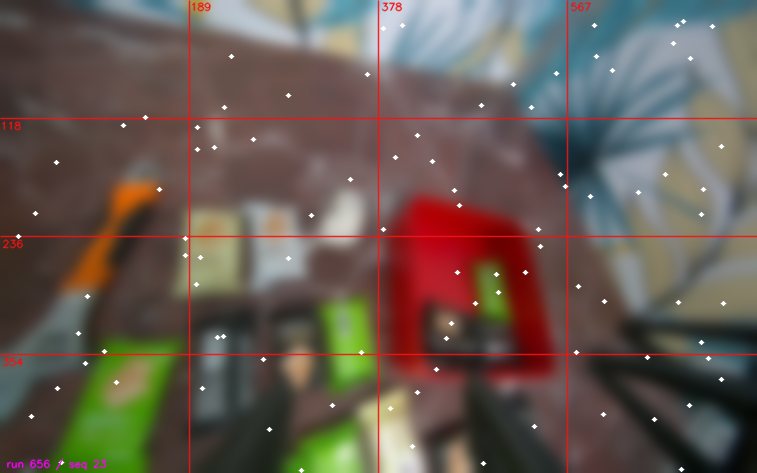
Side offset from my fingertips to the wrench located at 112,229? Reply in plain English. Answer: 225 millimeters to the left to line up with the wrench located at 112,229.
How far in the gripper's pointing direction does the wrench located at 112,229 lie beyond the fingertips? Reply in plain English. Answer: Estimated 141 millimeters.
